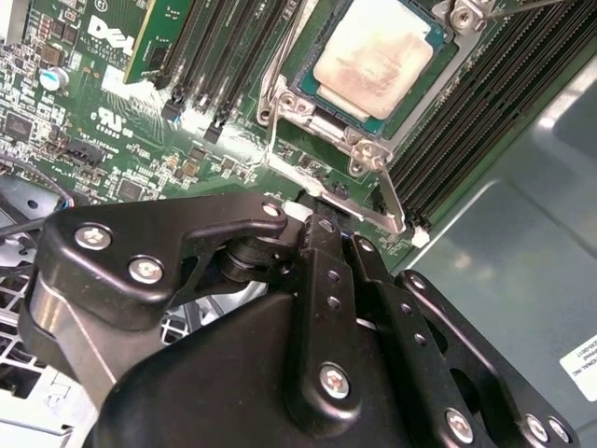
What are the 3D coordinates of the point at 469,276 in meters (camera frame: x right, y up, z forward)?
(0.087, -0.027, 0.185)

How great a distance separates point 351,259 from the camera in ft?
0.397

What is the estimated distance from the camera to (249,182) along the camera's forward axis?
0.201 metres

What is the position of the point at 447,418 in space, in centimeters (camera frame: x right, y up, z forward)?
(2.7, -3.5, 6.5)

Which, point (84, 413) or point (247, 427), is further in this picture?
point (84, 413)

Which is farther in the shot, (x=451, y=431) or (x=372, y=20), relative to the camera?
(x=372, y=20)

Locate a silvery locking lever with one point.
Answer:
(359, 208)

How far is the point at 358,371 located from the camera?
6.7cm

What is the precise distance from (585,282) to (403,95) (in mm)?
105

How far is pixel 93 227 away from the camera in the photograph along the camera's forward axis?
0.072 m

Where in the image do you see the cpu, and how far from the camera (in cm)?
(373,56), 16.1 cm

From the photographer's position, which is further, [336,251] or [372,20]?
[372,20]

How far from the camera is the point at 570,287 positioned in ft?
0.459

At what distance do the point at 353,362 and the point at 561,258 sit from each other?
4.95 inches

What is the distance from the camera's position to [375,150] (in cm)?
18.9

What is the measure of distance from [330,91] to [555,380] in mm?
145

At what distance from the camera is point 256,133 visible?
0.186 meters

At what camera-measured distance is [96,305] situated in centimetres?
6.5

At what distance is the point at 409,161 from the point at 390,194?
0.068 ft
